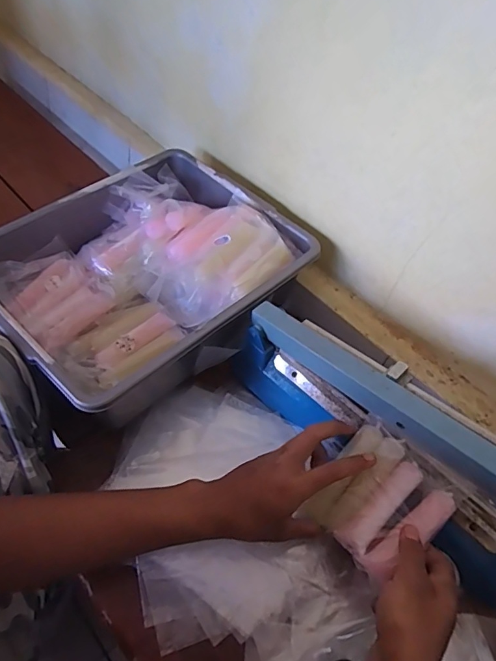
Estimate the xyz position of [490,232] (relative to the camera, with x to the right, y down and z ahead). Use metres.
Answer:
(0.250, -0.101, 0.496)

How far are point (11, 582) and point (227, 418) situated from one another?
28.9 cm

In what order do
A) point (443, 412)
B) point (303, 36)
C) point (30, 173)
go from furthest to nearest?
point (30, 173) > point (303, 36) > point (443, 412)

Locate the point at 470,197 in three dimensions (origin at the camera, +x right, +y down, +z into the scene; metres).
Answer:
(0.228, -0.137, 0.494)

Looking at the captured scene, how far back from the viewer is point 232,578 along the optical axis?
48.2 cm

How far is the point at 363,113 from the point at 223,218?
21.5 centimetres

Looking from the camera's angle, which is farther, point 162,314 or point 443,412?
point 162,314

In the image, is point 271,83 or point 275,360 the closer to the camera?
point 275,360

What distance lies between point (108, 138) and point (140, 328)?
0.525 meters

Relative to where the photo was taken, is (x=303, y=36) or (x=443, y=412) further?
(x=303, y=36)

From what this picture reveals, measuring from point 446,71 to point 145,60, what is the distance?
1.820 ft

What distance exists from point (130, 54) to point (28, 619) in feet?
2.874

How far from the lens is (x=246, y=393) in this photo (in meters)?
0.617

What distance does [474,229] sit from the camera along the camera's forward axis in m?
0.507

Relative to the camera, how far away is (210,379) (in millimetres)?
622

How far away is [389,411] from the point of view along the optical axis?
47.7 centimetres

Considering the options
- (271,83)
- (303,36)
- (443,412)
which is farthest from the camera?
(271,83)

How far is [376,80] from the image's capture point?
0.515m

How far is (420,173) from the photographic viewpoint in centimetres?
52.4

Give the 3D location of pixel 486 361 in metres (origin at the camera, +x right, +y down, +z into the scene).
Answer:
(0.292, 0.038, 0.584)

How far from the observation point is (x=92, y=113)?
0.960 metres

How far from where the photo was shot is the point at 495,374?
0.585m

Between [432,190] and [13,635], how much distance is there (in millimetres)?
632
